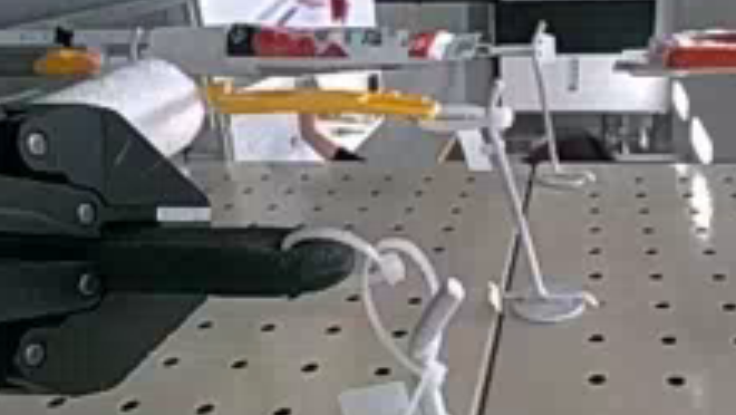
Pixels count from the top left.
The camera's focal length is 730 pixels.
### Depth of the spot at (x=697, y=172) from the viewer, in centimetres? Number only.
45.4

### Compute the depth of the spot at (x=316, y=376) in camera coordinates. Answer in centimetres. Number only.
28.3

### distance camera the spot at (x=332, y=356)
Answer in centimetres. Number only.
29.6

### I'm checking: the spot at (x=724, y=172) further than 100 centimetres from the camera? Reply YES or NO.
NO

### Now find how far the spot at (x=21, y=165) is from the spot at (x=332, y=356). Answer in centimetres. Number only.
18.7

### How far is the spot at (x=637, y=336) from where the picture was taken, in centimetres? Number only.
28.1

